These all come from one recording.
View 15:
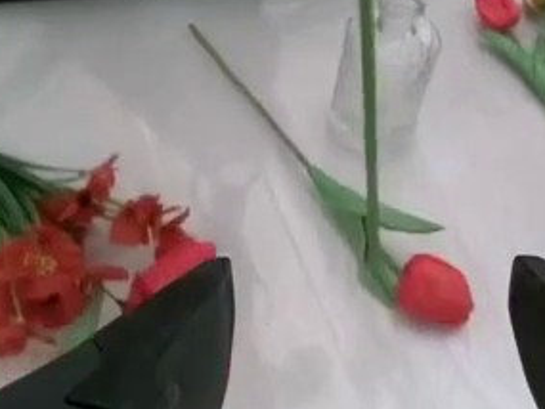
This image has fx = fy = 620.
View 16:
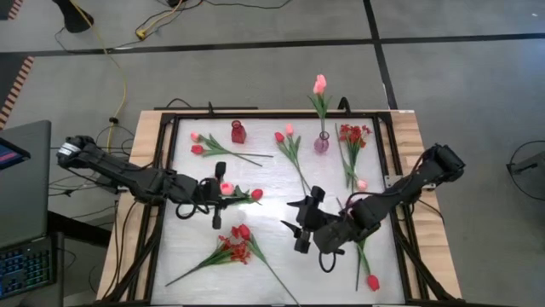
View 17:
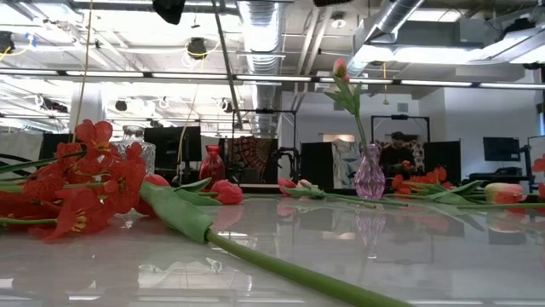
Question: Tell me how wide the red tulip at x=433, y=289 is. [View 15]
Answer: about 4.1 centimeters

